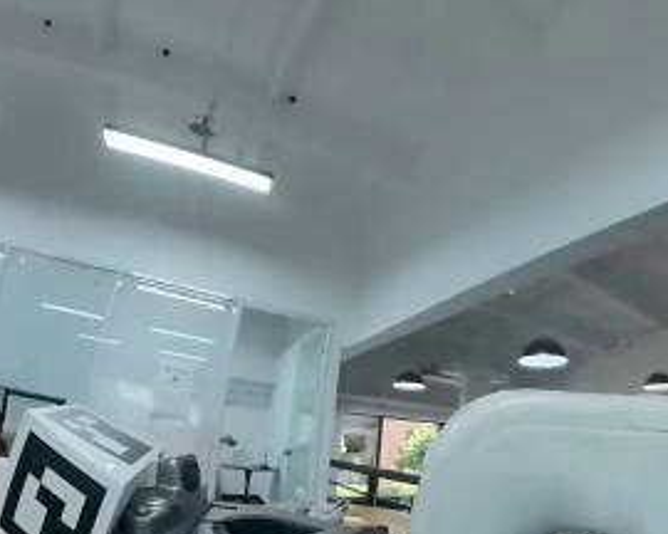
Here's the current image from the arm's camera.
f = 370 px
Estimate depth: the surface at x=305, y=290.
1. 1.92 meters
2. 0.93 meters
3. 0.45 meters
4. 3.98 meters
4
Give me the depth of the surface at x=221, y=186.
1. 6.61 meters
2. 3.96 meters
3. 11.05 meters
2
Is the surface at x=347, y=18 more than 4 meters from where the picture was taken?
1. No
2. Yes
1
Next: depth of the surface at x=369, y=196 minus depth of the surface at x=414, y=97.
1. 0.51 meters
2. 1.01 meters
2
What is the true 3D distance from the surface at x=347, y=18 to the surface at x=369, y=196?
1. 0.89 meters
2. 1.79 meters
2
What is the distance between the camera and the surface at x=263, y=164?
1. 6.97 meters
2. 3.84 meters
2
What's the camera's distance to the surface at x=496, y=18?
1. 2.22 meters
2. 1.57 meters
1
